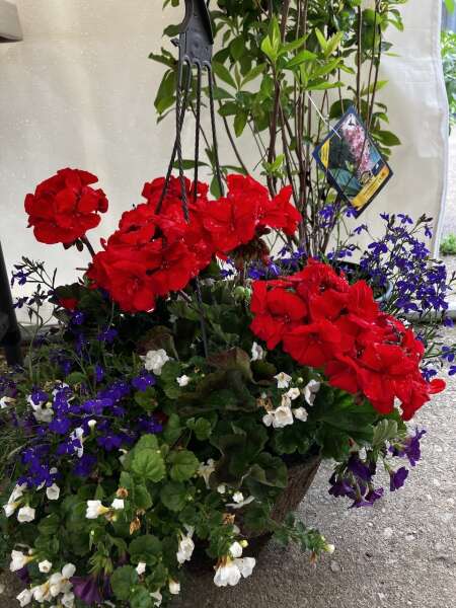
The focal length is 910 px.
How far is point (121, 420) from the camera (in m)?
0.893
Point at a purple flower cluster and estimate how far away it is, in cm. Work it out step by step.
Pixel: (80, 427)
Edges: (21, 457), (155, 380)
Apparent span = sqrt((155 - 21)^2 + (457 - 380)^2) = 155 px
Physical span ≈ 15.0 cm
Distance from the camera = focal length * physical span / apparent span = 910 * 15.0 / 155 = 88.1 cm
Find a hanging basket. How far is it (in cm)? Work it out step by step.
Pixel: (279, 512)
Edges: (196, 575), (320, 463)
Apparent span = sqrt((320 - 196)^2 + (575 - 463)^2) = 167 px
Physical span ≈ 18.2 cm
Distance from the camera = focal length * physical span / apparent span = 910 * 18.2 / 167 = 99.2 cm
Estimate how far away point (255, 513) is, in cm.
88.9
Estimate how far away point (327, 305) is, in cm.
82.0
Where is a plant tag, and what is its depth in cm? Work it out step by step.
Pixel: (353, 161)
Edges: (339, 120), (367, 205)
Apparent span = sqrt((367 - 339)^2 + (205 - 120)^2) = 89 px
Physical span ≈ 11.7 cm
Distance from the camera = focal length * physical span / apparent span = 910 * 11.7 / 89 = 119.6 cm
